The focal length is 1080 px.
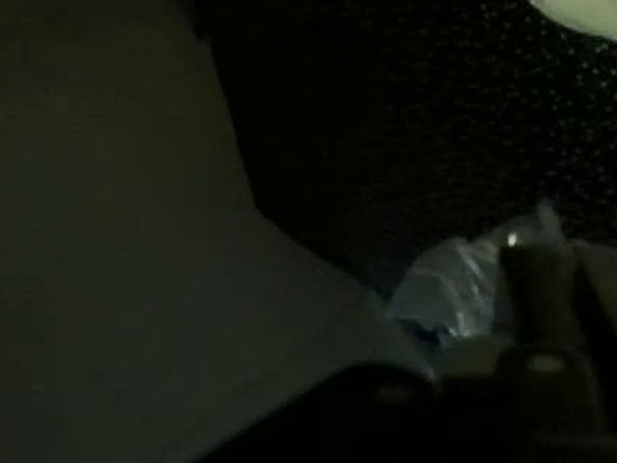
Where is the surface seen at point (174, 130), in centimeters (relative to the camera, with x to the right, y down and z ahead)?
(-17.7, -13.5, 143.0)

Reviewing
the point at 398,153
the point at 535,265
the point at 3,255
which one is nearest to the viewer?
the point at 535,265

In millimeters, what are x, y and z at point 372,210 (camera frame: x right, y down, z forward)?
(61, -20, 1015)

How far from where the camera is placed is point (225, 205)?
4.676 feet

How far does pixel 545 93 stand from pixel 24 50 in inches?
33.48

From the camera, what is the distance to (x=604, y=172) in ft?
2.514

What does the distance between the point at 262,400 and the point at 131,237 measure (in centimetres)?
26.5

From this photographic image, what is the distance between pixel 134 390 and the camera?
133.3 cm

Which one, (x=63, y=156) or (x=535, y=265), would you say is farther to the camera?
(x=63, y=156)

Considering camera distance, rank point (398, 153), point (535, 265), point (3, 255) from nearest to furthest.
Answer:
point (535, 265) < point (398, 153) < point (3, 255)

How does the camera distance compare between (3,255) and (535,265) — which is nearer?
(535,265)

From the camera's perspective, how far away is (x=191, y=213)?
4.618ft

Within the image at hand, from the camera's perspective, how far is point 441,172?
0.887 metres

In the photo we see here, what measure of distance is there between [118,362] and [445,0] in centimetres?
72.7

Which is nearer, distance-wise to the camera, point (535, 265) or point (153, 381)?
point (535, 265)

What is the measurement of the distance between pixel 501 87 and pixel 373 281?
0.375 m

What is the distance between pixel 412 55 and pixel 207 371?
0.645 meters

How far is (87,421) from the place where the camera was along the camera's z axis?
4.294ft

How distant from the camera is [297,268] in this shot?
143.1cm

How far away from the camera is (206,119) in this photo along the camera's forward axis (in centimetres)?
144.7

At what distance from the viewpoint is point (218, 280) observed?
4.581ft

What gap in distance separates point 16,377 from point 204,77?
0.462 m

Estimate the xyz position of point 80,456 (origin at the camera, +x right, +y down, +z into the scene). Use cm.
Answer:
(-26.9, 26.5, 129.5)
